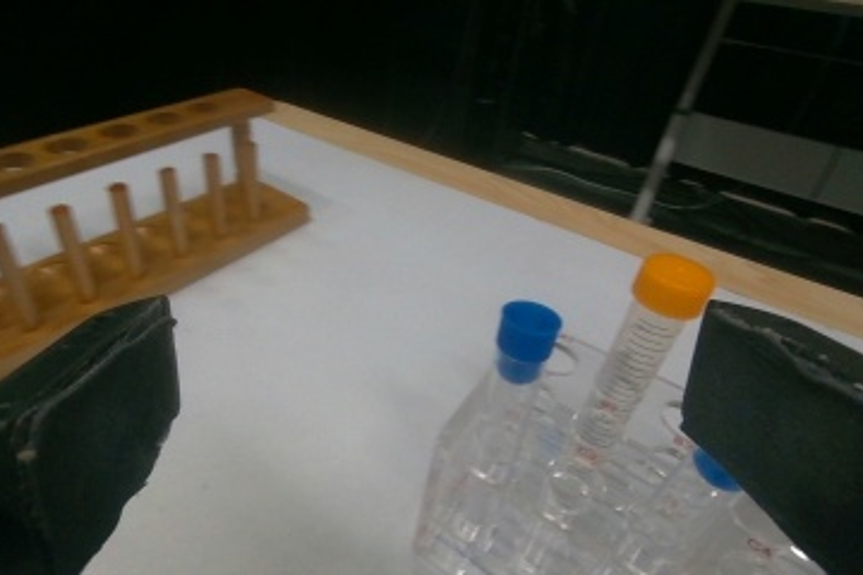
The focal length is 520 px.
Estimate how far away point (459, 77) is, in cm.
147.6
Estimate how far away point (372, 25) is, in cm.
145.2
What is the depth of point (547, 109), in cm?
208.5
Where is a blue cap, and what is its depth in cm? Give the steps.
Position in the image: (530, 322)
Endpoints: (519, 383), (534, 302)
Apparent span = √((534 - 519)² + (383 - 302)²) = 82 px
True span ≈ 2.3 cm
Depth = focal length × true span / apparent span = 520 × 2.3 / 82 = 14.6 cm
